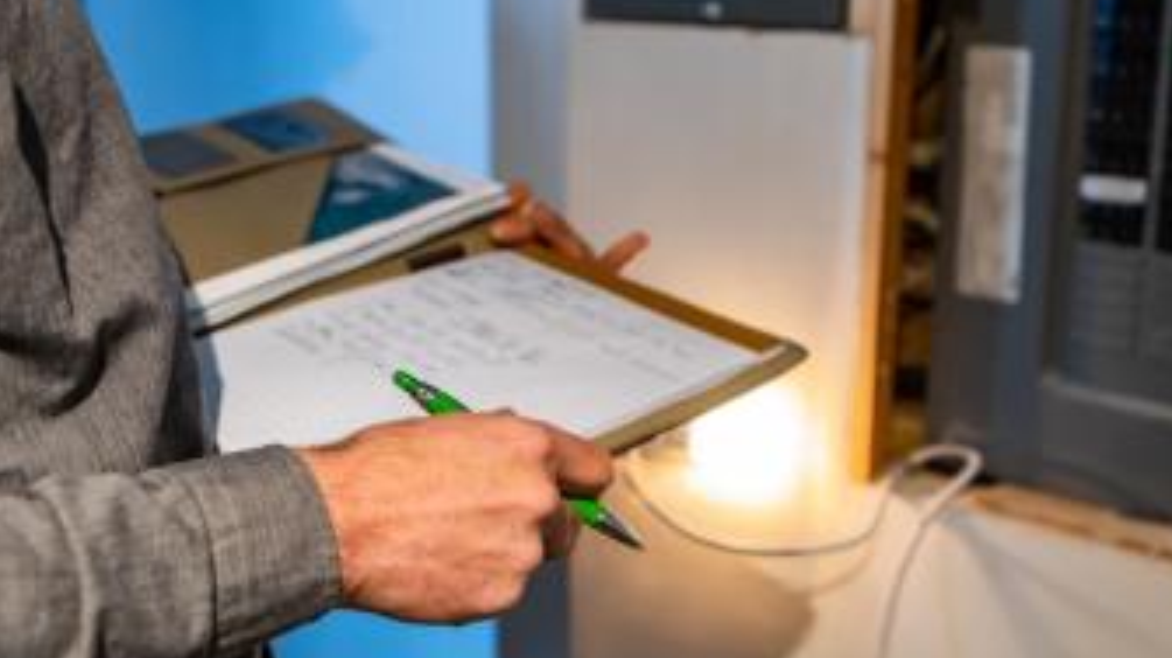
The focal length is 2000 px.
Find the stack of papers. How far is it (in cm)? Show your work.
Position in the image: (351, 229)
Endpoints: (190, 309), (488, 180)
Size in the image = √((488 − 190)² + (309 − 180)²) = 325 px
Physical size ≈ 17.2 cm
Depth = focal length × physical size ÷ size in the image = 2000 × 17.2 ÷ 325 = 105.8 cm
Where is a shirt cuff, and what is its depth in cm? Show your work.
Position in the image: (264, 544)
Endpoints: (250, 453), (278, 631)
Size in the image = √((278 − 250)² + (631 − 453)²) = 180 px
Physical size ≈ 6.6 cm
Depth = focal length × physical size ÷ size in the image = 2000 × 6.6 ÷ 180 = 73.3 cm
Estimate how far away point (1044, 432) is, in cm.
135.5
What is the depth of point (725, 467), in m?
1.45
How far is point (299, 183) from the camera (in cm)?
108.8
